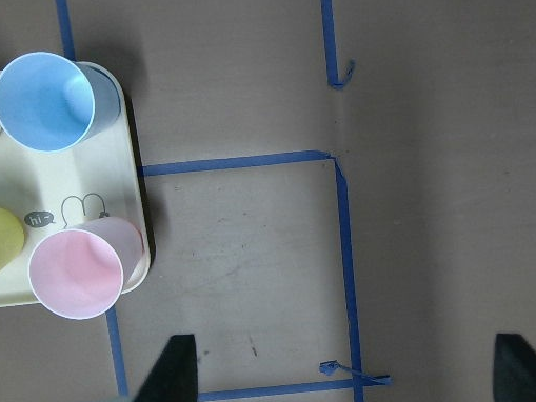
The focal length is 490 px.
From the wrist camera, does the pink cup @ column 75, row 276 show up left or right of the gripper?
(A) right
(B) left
B
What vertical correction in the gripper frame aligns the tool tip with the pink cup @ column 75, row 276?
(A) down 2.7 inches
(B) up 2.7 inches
A
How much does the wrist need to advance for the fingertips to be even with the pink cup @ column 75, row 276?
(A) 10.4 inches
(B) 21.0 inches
A
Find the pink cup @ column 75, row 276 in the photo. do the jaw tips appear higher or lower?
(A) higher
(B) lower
B
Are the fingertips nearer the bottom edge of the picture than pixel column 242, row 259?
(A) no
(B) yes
B
